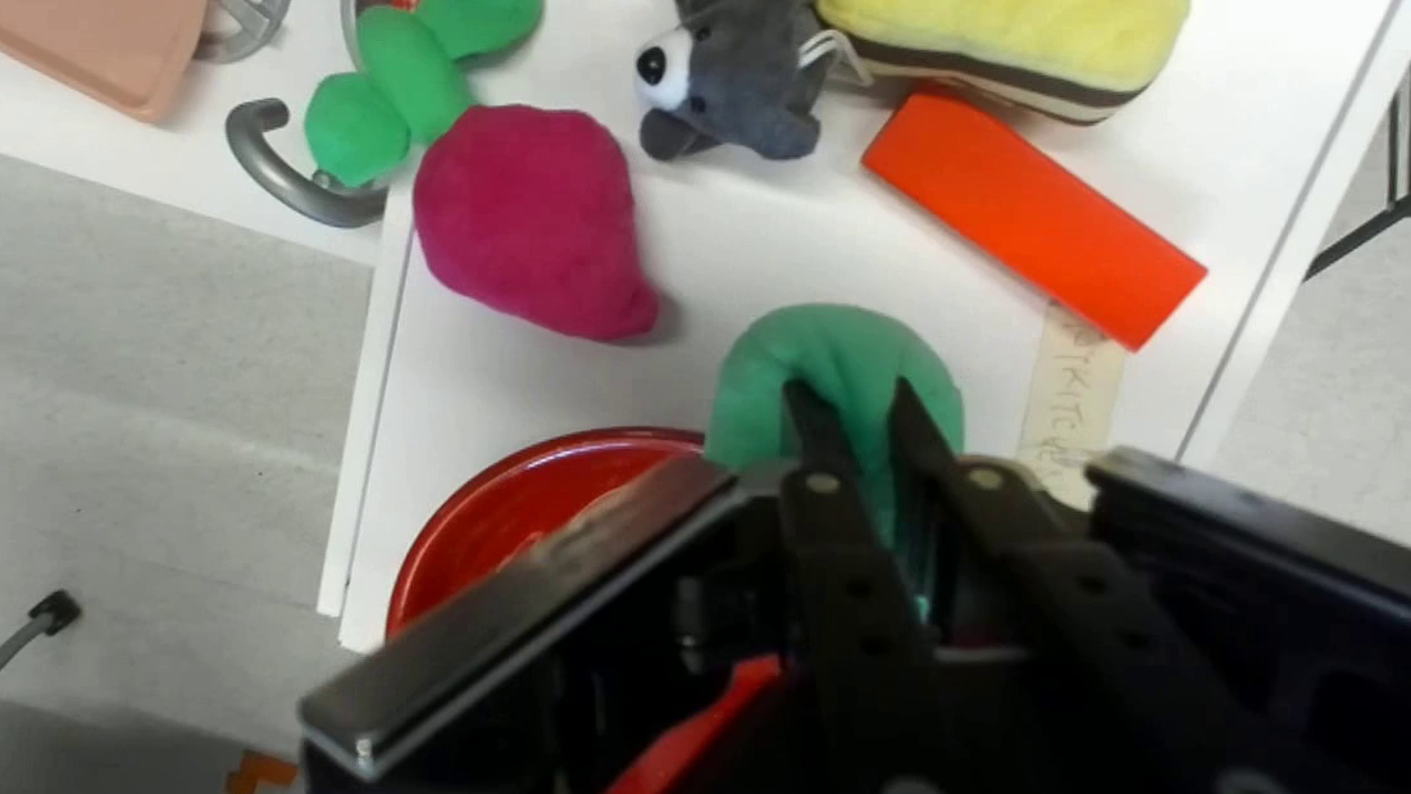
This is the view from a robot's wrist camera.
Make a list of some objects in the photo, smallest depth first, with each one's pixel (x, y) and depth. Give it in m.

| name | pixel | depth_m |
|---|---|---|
| purple plush beet | [522, 211] | 0.242 |
| orange rectangular block | [952, 158] | 0.250 |

